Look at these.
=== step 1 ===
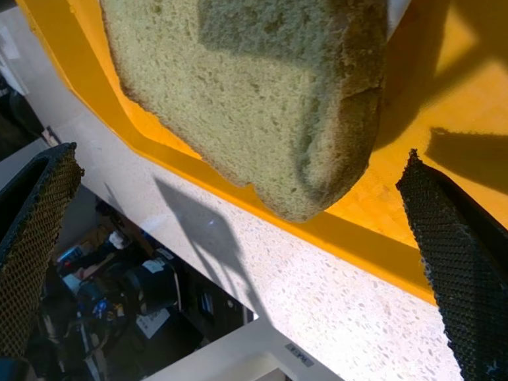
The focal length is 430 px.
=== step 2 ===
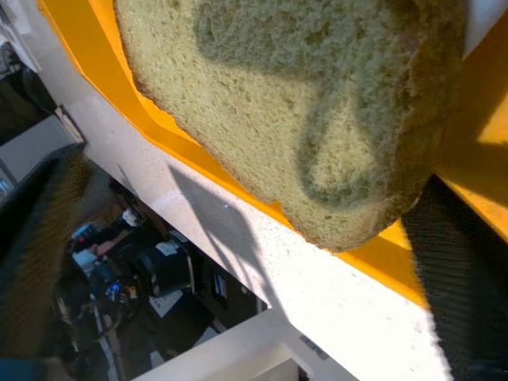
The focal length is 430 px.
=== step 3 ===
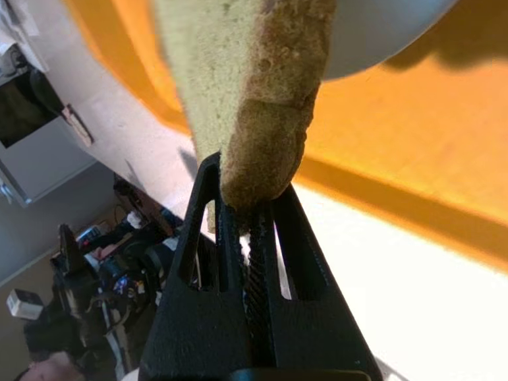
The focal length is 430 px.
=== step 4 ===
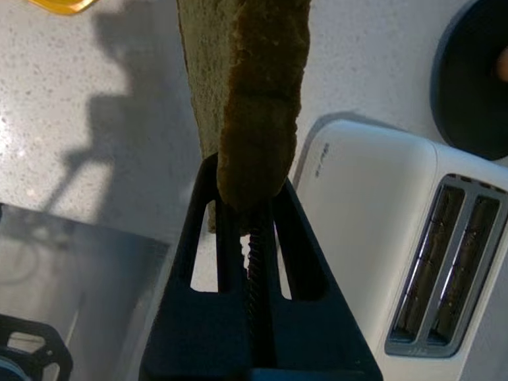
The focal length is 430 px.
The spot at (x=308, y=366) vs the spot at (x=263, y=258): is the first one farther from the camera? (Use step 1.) Yes.
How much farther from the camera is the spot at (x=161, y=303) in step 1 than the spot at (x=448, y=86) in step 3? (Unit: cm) 58.0
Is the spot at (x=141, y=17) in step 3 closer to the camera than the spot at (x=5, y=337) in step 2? No.
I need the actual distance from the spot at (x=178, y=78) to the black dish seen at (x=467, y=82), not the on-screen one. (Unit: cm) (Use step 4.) 36.0
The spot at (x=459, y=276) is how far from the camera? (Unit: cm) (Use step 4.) 37.2
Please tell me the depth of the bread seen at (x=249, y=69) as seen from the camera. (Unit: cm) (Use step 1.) 12.2
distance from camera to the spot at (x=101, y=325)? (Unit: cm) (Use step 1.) 64.8
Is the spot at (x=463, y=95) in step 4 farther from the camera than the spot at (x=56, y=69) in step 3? No.
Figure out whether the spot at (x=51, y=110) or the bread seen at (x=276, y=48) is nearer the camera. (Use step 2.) bread seen at (x=276, y=48)
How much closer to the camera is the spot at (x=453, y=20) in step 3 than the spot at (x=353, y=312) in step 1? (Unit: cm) 12.5
